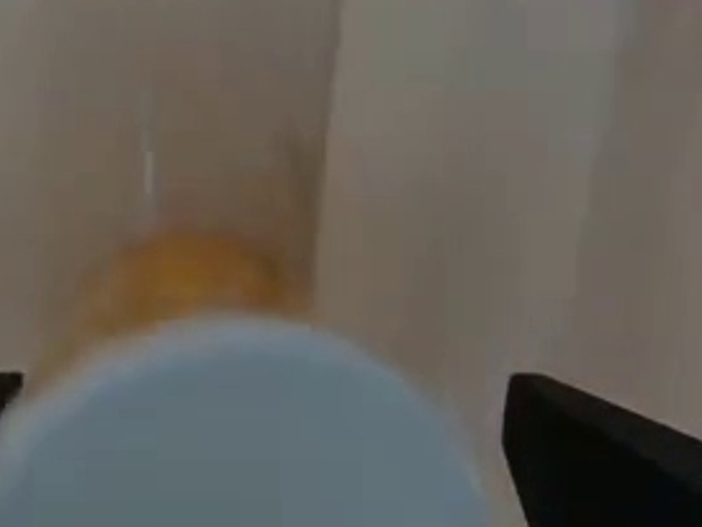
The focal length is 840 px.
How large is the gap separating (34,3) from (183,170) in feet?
0.09

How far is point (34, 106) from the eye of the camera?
10.3 centimetres

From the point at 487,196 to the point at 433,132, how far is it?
13mm

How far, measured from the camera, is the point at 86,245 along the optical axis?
0.11 meters

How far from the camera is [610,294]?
0.439 feet

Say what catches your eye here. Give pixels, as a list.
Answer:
- small orange white-capped bottle (225, 512)

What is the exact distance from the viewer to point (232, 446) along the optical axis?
6.3cm

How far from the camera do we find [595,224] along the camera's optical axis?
0.13 metres

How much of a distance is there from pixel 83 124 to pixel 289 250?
3.3 cm

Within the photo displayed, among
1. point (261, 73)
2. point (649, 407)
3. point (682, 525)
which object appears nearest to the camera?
point (682, 525)

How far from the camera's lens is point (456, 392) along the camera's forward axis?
130mm

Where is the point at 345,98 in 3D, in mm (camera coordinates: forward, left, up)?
(115, 1, 22)

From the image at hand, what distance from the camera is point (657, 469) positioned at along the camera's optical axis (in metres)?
0.08

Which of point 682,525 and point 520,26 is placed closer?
point 682,525

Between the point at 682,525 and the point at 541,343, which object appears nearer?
the point at 682,525

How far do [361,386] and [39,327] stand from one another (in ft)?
0.20

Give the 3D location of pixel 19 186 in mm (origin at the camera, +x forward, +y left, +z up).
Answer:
(104, 44, 10)

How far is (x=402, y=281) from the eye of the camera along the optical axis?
0.12 m
